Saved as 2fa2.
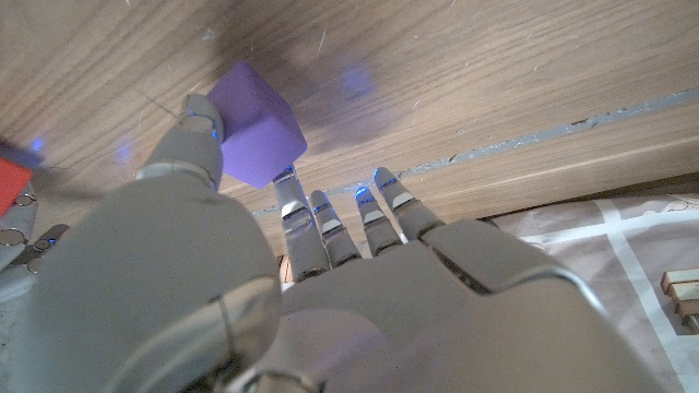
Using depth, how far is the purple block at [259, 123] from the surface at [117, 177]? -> 9.7 in.
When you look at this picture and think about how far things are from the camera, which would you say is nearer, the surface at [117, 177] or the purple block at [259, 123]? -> The purple block at [259, 123].
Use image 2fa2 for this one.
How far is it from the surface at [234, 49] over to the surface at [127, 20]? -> 2.0 in.
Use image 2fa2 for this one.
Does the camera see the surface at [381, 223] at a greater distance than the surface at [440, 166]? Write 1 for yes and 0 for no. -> 0
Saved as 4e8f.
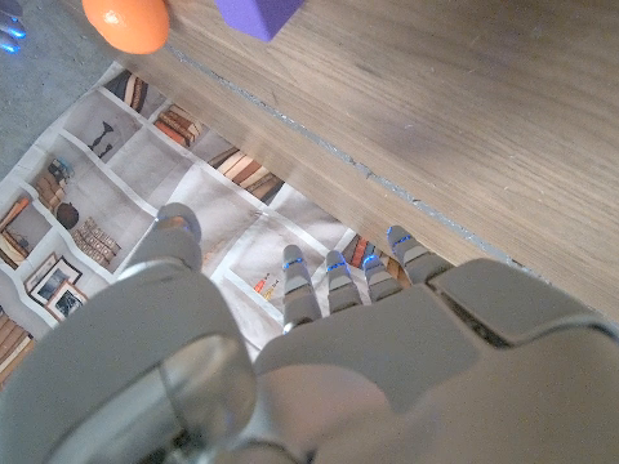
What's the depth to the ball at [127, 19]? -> 12.1 in.
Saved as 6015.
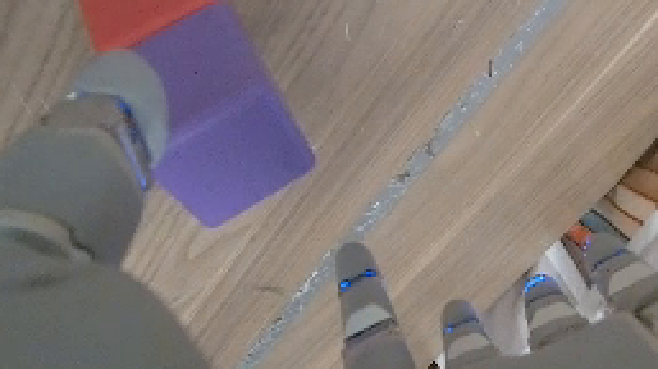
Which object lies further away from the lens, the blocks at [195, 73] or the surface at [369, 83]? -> The surface at [369, 83].
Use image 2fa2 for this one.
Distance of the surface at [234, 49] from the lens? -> 5.6 in.
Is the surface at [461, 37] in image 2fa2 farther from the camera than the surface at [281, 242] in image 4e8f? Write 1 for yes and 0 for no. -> 0
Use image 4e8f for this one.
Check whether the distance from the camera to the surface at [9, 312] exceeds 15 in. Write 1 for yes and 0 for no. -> 1
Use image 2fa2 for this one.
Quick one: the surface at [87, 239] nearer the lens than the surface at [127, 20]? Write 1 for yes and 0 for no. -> 1
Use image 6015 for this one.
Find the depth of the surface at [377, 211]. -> 14.9 in.
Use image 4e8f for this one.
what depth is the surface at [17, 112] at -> 31.4 in.
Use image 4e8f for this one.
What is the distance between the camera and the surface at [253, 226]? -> 24.9 in.
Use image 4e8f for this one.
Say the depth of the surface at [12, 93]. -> 30.5 in.
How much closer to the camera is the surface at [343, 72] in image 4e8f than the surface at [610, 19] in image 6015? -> 4.6 in.
